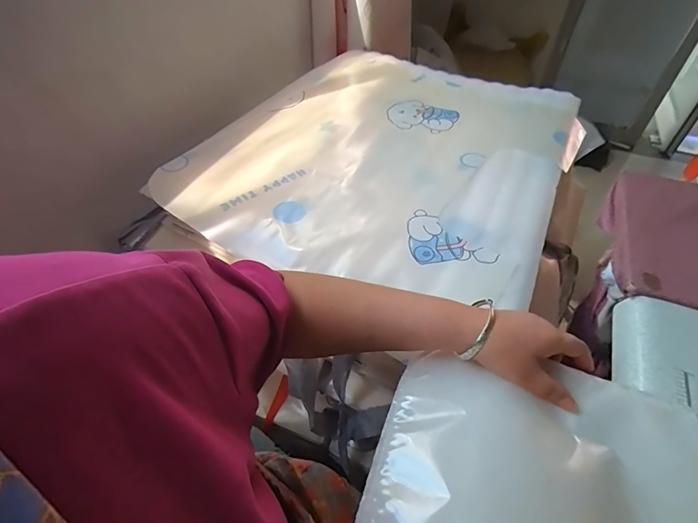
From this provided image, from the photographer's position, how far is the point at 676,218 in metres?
0.555

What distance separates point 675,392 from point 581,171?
183.7 cm

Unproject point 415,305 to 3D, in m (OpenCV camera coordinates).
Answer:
(0.064, 0.043, 0.366)

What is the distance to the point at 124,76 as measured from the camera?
71.3 cm

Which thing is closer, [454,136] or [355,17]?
[454,136]

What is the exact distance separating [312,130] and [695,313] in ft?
2.125

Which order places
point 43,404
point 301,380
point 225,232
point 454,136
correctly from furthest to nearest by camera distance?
point 454,136 > point 301,380 > point 225,232 > point 43,404

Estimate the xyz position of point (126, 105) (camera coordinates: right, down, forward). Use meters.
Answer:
(-0.455, -0.319, 0.781)

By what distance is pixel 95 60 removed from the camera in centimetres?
61.4

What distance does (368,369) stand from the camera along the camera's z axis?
2.049 ft

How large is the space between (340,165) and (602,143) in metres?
1.783

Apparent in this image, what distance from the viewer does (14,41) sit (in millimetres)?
544

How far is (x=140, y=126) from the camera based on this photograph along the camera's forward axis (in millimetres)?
893

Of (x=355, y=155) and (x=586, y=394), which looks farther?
(x=355, y=155)

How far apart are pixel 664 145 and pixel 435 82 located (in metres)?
1.898

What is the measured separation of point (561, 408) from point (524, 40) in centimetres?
200.6

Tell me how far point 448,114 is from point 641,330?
0.556 metres

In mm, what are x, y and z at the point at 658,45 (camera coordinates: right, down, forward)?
(1519, -1059, 1878)

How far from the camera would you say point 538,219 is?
1.900 feet

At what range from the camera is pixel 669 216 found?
0.557m

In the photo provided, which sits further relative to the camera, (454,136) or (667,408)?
(454,136)

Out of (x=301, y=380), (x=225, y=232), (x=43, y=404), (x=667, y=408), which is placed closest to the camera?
(x=43, y=404)

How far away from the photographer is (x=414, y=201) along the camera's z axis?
60.8cm
